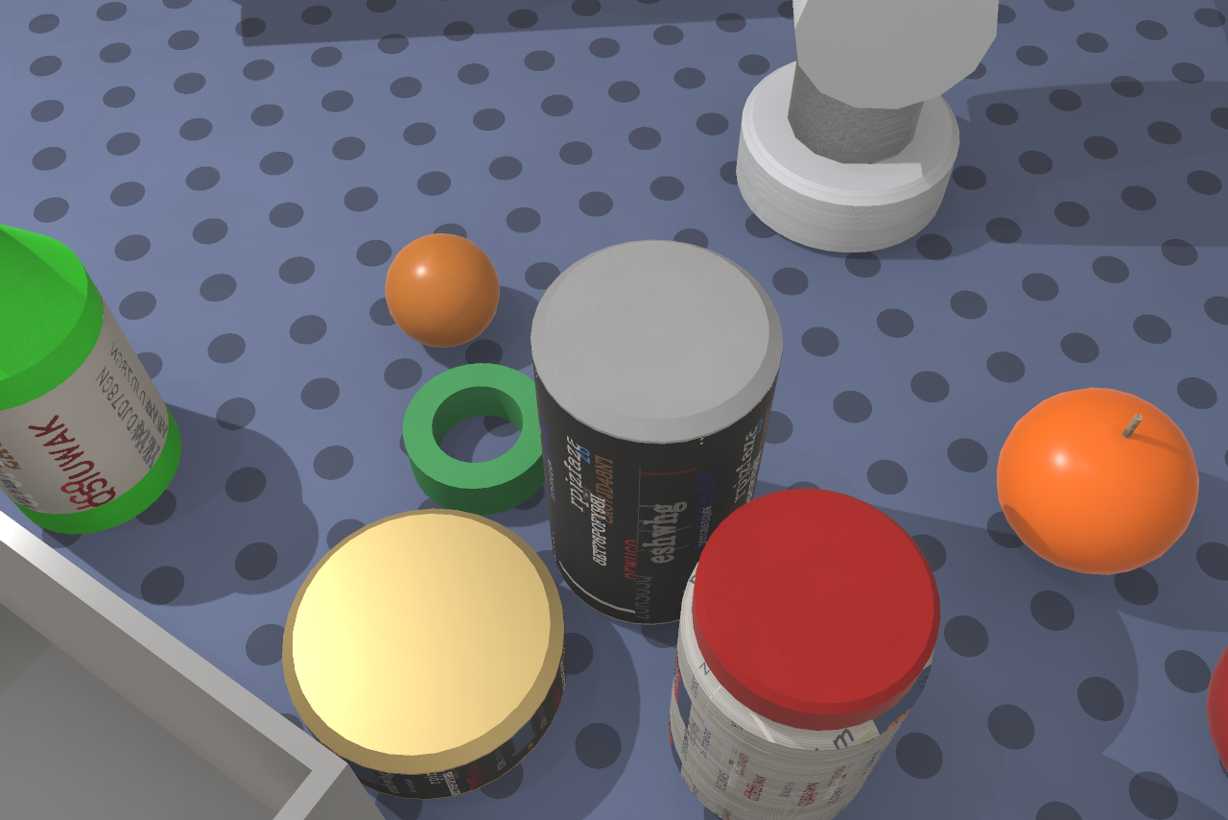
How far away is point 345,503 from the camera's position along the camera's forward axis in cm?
40.8

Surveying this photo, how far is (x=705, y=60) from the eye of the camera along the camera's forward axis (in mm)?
537

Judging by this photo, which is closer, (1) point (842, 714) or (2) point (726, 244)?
(1) point (842, 714)

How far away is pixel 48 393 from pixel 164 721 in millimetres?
103

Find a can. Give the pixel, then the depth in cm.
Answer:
[649,416], 28.2 cm

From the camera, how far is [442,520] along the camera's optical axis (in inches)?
14.35

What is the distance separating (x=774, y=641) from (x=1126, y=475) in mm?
150

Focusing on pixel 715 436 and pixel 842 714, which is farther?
pixel 715 436

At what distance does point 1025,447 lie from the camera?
37.0 centimetres

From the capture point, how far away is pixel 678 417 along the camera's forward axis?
282mm

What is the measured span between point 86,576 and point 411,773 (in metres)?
0.144

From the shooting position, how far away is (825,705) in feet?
0.844

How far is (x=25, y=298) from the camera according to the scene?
1.078 feet

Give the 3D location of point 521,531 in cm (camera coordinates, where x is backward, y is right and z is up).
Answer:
(-40.2, -3.2, -4.2)

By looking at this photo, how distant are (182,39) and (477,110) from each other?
0.152 m

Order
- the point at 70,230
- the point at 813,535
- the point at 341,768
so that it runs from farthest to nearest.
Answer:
the point at 70,230 > the point at 813,535 > the point at 341,768

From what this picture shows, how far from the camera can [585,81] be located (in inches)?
20.85

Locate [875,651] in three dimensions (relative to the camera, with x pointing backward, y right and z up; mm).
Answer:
(-264, 60, -55)
